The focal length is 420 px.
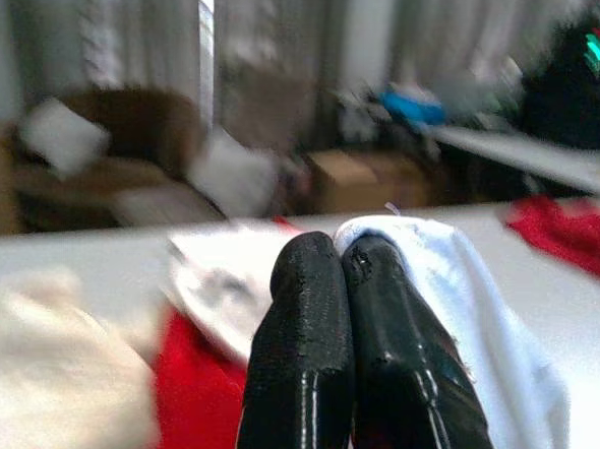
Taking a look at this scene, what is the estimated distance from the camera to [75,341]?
0.878 feet

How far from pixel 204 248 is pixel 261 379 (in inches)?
16.22

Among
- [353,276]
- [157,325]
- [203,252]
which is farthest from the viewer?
[203,252]

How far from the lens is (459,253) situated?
121 millimetres

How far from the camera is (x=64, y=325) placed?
27.1 centimetres

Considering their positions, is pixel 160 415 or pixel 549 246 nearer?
pixel 160 415

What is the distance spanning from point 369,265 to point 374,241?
0.43 inches

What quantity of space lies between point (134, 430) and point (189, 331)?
8.0cm

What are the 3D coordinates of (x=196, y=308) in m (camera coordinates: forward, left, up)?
(0.296, 0.073, -0.060)

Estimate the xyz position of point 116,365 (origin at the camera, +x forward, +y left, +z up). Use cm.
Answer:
(26.6, 11.6, -9.0)

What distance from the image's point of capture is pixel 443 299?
0.111m

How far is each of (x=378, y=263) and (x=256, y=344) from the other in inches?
1.07

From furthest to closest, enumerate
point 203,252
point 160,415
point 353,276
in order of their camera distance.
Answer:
point 203,252, point 160,415, point 353,276

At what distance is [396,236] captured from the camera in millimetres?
104

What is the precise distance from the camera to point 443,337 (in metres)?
0.065

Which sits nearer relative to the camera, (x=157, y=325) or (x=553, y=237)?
(x=157, y=325)

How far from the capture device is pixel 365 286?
73 millimetres

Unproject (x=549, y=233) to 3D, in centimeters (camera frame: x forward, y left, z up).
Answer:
(61.7, -37.4, -1.3)

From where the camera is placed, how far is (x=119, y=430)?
0.761 ft

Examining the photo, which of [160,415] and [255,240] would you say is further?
[255,240]

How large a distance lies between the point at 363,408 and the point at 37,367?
0.261m

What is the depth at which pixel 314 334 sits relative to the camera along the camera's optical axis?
2.41 inches

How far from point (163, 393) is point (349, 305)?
21.2cm
